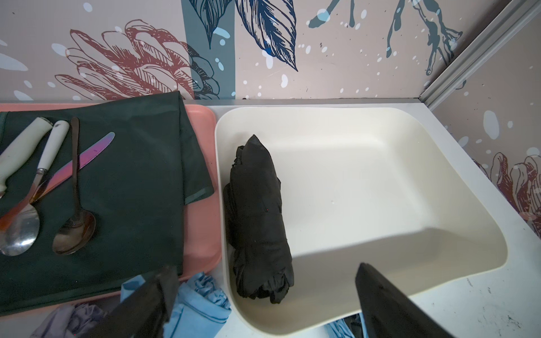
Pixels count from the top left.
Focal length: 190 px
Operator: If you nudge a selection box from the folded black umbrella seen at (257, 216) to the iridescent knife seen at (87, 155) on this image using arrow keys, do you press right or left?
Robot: left
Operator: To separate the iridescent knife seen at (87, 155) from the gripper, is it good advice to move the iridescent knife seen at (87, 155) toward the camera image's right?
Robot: no
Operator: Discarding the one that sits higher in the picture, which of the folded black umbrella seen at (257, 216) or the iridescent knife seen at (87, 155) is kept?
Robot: the folded black umbrella
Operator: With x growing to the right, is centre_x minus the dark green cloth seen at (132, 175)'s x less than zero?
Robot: no
